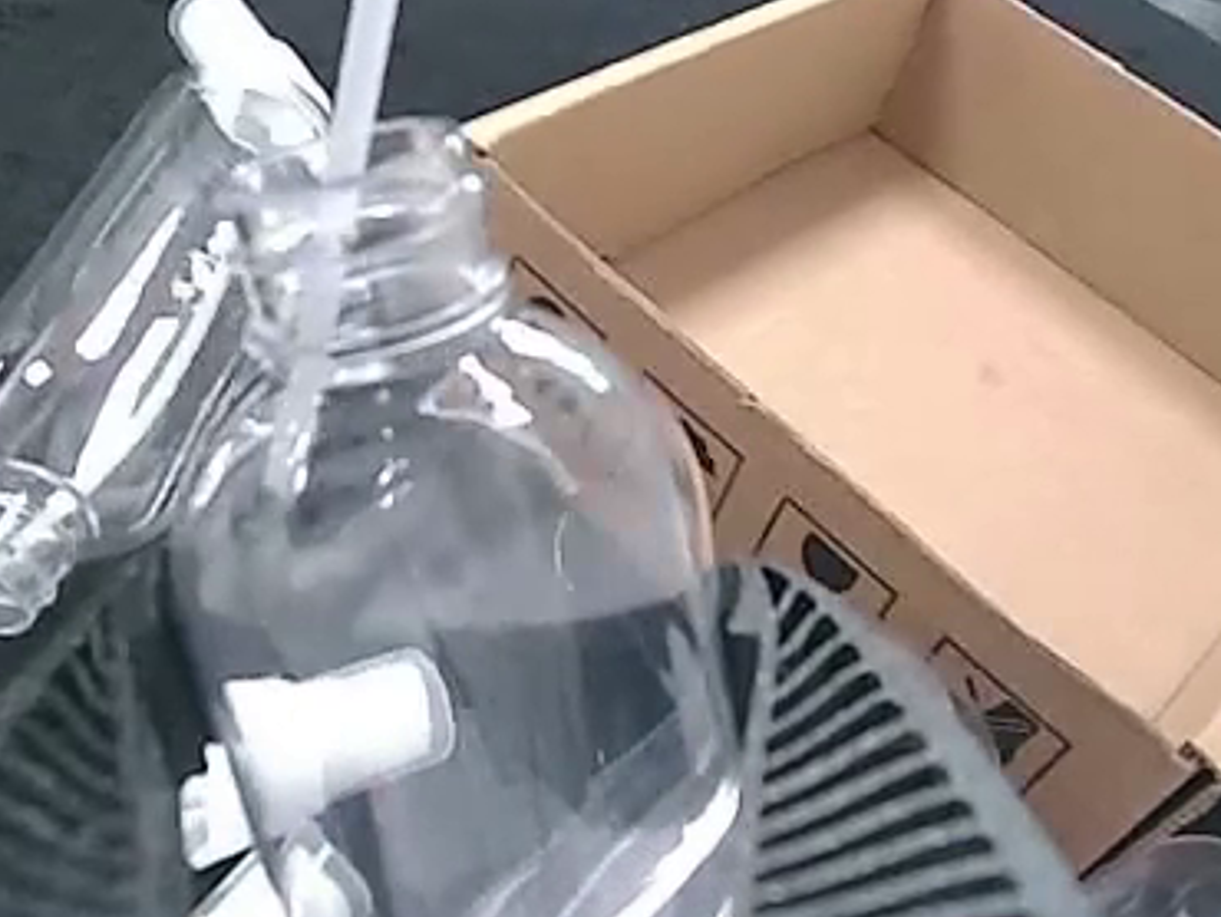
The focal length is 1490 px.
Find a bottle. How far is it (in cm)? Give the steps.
Location: (480, 532)
Opposite edges: (203, 672), (704, 610)
Span in pixels = sqrt((704 - 203)**2 + (672 - 610)**2) = 505 px
Physical span ~ 3.9 cm
Distance from the camera = focal length * physical span / span in pixels = 1490 * 3.9 / 505 = 11.5 cm
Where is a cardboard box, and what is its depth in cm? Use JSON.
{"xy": [1024, 361], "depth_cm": 34.0}
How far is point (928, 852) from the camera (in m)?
0.092
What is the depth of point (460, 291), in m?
0.108
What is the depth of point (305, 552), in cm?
11.0
